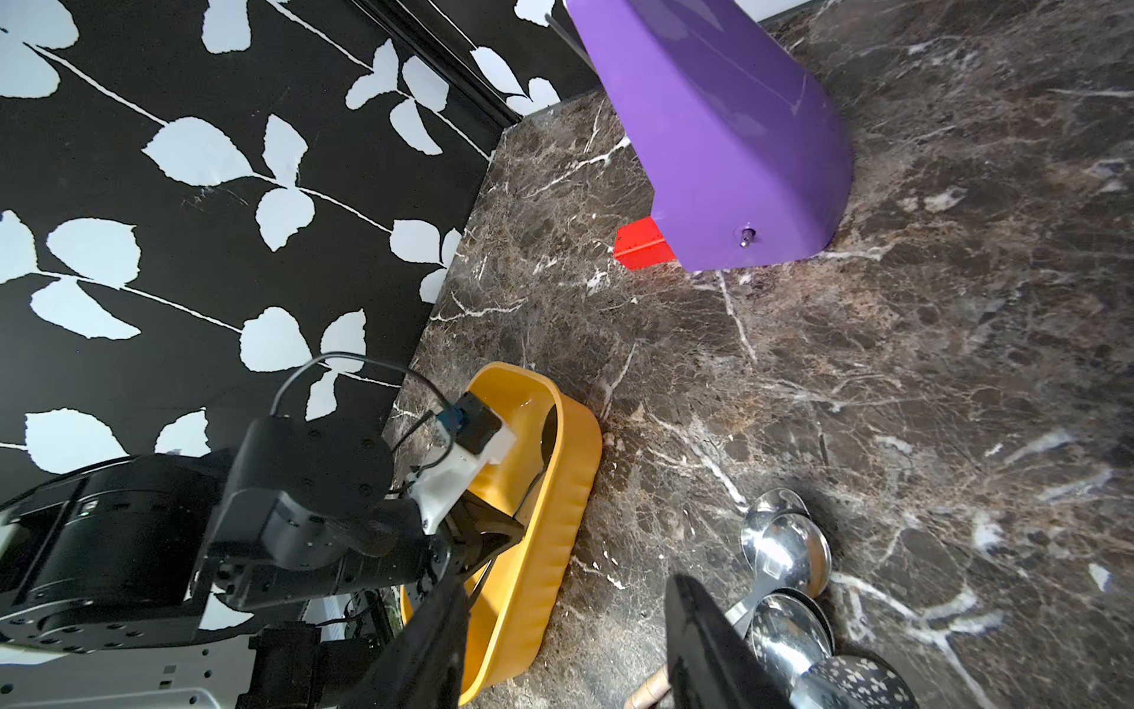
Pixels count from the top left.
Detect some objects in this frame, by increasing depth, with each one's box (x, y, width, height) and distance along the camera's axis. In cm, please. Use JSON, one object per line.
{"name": "metal ladle", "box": [624, 512, 207, 197], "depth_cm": 20.2}
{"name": "metal ladle", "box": [750, 589, 83, 109], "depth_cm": 20.6}
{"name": "purple metal container", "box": [566, 0, 287, 271], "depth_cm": 21.2}
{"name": "metal ladle", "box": [741, 487, 69, 81], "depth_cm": 22.4}
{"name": "red plastic object", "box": [614, 217, 62, 53], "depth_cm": 33.8}

